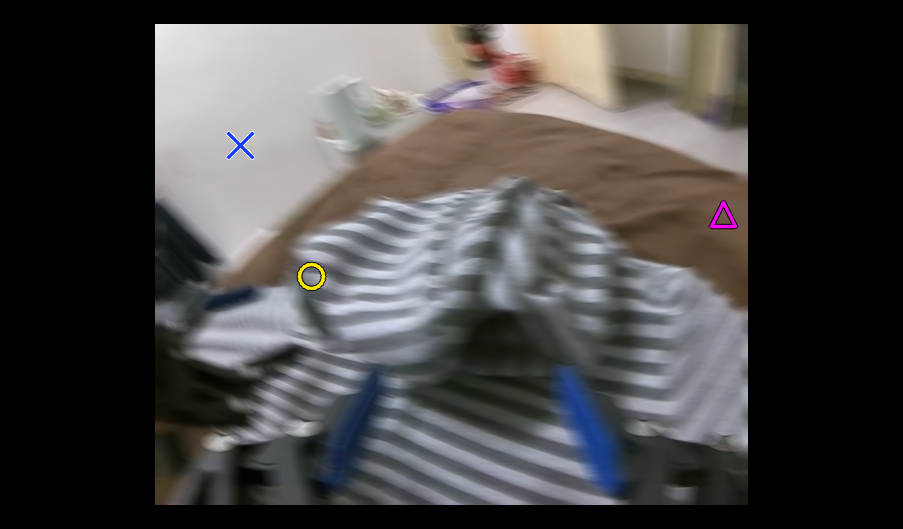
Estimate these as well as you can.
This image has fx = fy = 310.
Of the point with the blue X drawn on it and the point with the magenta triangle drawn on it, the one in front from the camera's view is the point with the magenta triangle drawn on it.
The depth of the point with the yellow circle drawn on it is twenty centimetres.
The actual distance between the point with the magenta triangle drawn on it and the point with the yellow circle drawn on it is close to thirty-six centimetres.
